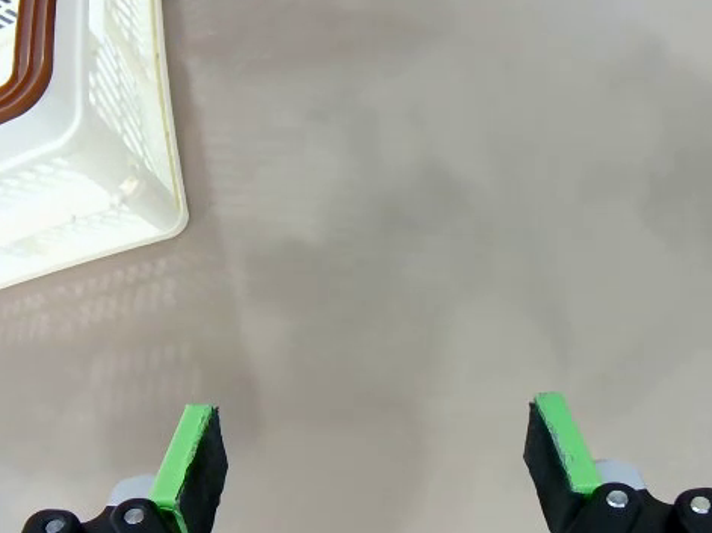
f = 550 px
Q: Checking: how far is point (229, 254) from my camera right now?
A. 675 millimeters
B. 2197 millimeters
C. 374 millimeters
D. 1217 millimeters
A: C. 374 millimeters
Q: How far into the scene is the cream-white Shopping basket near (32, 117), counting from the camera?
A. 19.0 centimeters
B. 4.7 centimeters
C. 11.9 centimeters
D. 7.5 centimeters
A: A. 19.0 centimeters
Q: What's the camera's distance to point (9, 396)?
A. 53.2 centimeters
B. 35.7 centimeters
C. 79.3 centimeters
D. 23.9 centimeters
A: B. 35.7 centimeters
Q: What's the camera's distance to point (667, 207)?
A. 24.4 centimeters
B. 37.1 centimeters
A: B. 37.1 centimeters
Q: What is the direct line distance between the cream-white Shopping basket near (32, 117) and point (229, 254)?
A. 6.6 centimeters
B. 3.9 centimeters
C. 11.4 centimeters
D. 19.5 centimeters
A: D. 19.5 centimeters
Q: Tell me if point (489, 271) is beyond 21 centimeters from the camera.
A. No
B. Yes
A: B. Yes
